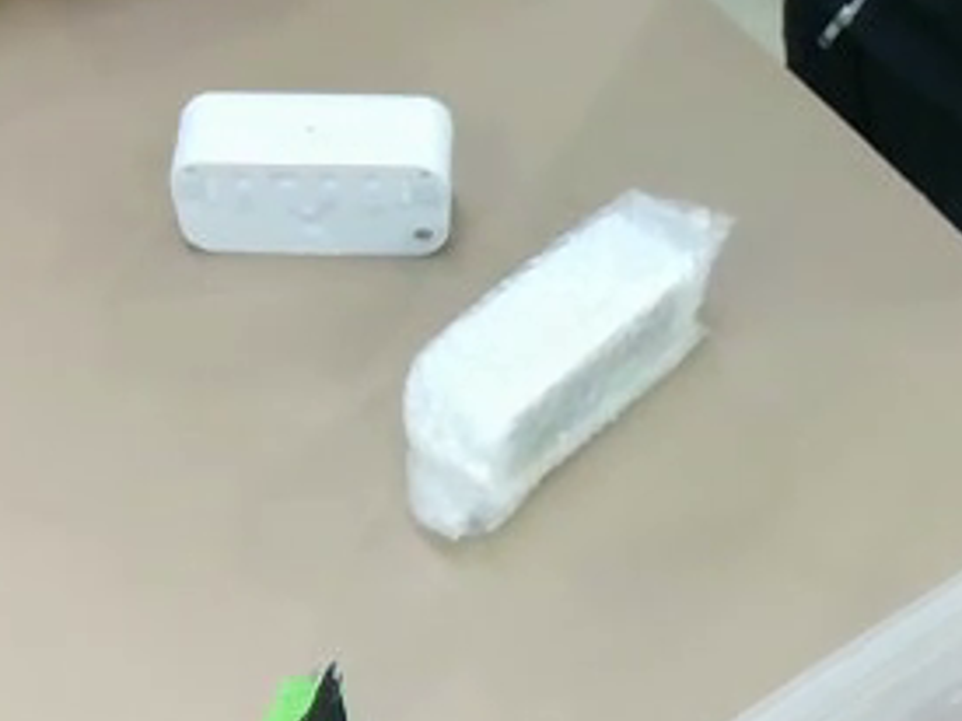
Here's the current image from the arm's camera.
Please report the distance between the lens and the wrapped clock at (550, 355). 51.4 centimeters
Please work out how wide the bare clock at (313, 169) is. 7.9 centimeters
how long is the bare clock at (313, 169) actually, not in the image 13.2 centimeters
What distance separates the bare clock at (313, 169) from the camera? 57.9 centimeters
